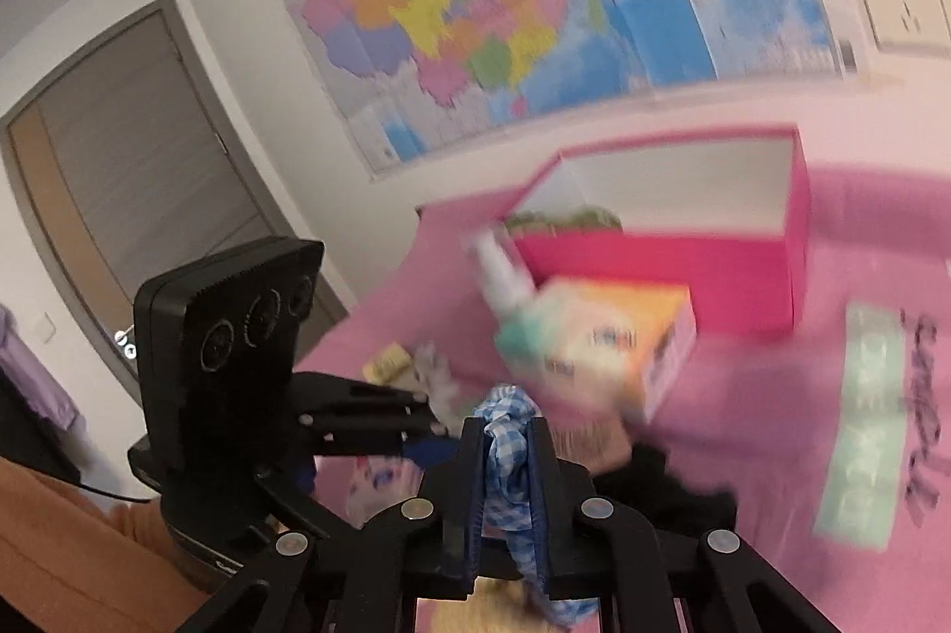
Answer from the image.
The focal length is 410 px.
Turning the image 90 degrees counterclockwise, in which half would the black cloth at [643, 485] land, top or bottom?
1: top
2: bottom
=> 1: top
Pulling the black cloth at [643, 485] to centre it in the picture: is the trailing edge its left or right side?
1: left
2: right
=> 2: right
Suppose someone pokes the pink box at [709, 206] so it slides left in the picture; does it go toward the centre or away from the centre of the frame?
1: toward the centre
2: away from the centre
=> 1: toward the centre
